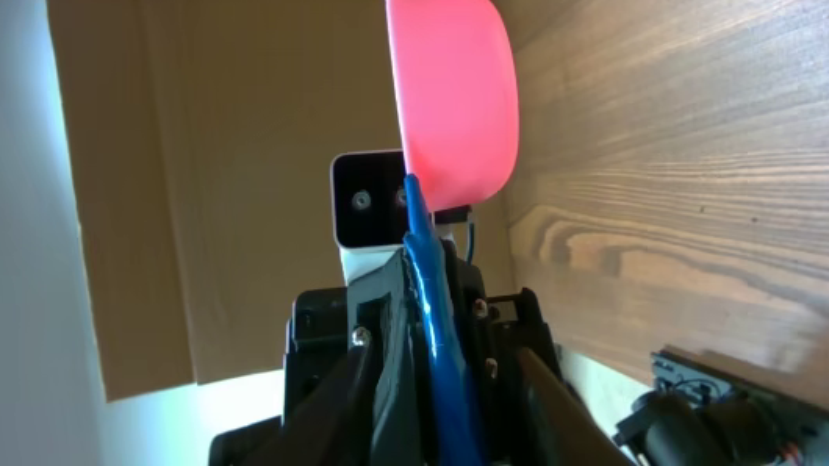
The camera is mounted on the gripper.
Say the move that gets the fingers lined up with the pink scoop. (in cm)
Answer: Right 0.3 cm; up 4.6 cm
